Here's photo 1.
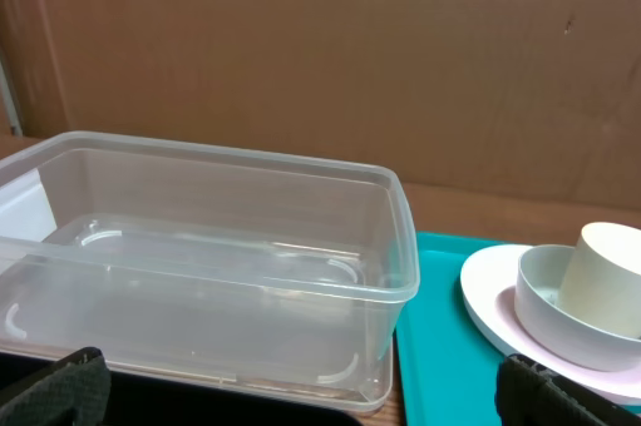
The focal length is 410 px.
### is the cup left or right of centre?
right

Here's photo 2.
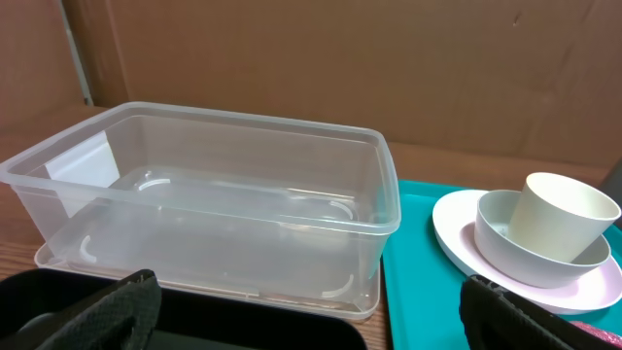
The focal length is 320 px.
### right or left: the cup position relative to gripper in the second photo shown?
right

